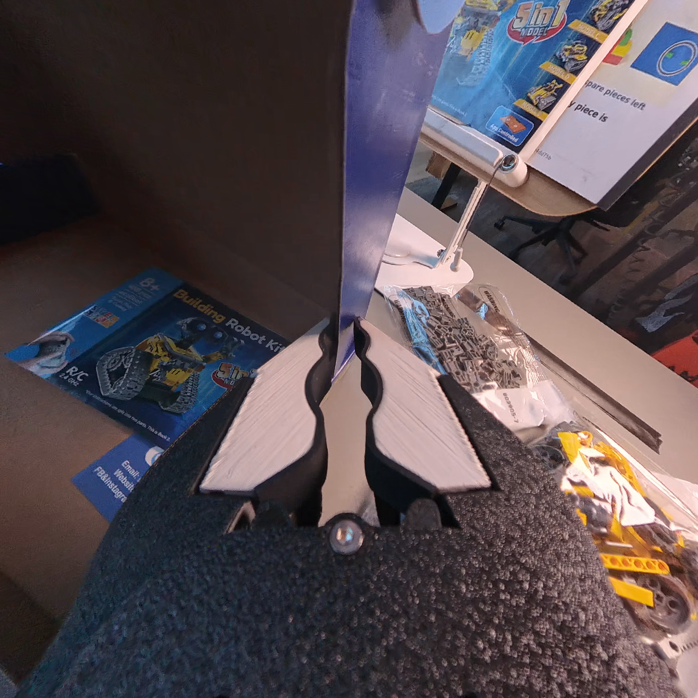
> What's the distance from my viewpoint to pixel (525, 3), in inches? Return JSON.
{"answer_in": 8.1}
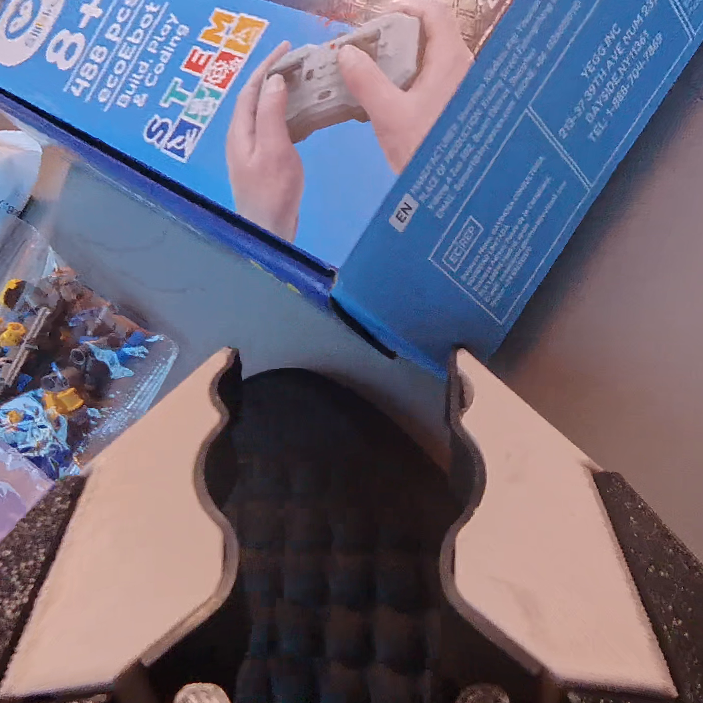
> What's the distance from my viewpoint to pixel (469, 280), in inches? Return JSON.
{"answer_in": 5.9}
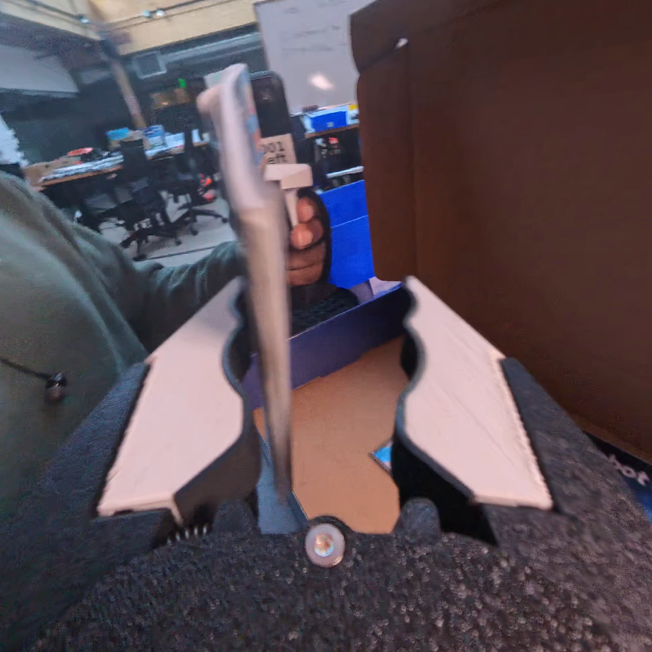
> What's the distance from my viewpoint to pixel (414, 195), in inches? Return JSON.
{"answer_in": 13.1}
